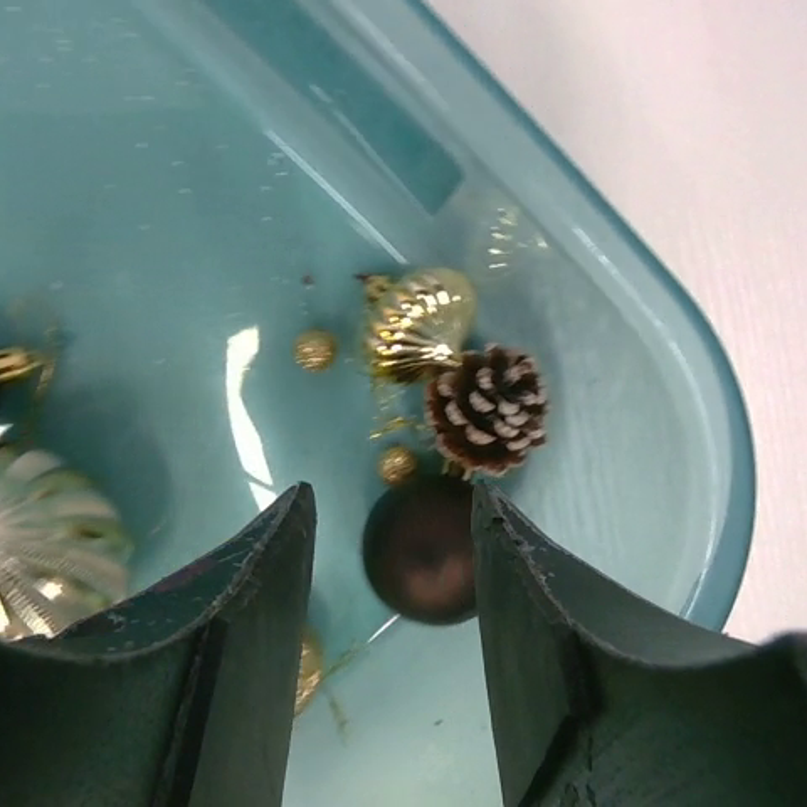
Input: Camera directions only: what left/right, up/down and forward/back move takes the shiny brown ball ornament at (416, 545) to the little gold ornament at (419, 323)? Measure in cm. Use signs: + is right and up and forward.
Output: [0.1, 6.5, -0.3]
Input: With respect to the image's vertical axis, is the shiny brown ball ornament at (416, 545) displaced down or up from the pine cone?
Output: down
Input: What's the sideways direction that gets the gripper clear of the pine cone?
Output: left
